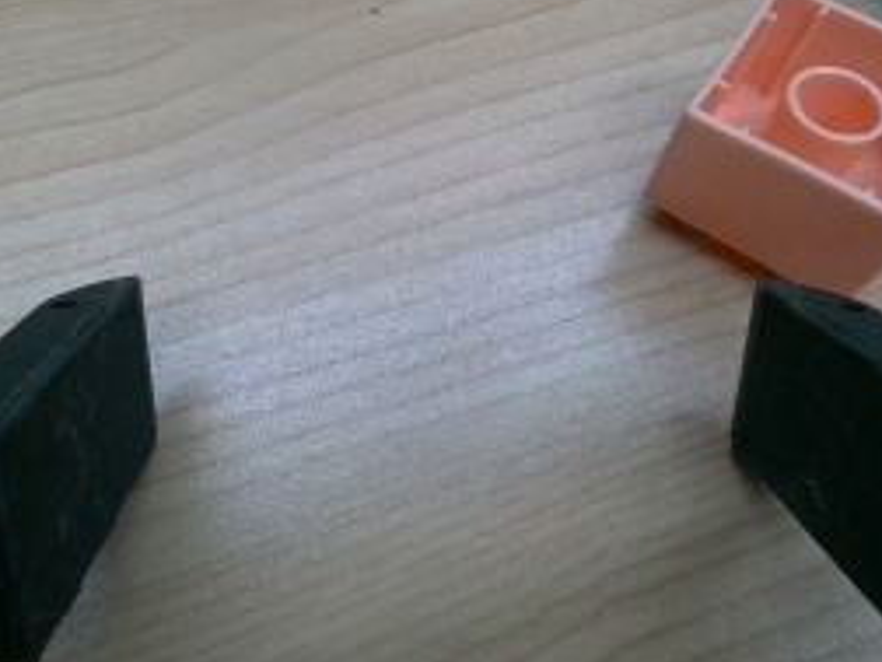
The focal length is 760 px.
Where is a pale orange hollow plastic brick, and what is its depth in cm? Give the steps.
Pixel: (827, 131)
Endpoints: (765, 263), (875, 21)
Size in the image = sqrt((875 - 765)^2 + (263 - 21)^2) = 266 px
True size ≈ 3.6 cm
Distance from the camera = focal length * true size / size in the image = 760 * 3.6 / 266 = 10.3 cm
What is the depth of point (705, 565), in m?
0.10
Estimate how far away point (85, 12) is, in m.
0.14
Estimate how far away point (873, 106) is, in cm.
10.2
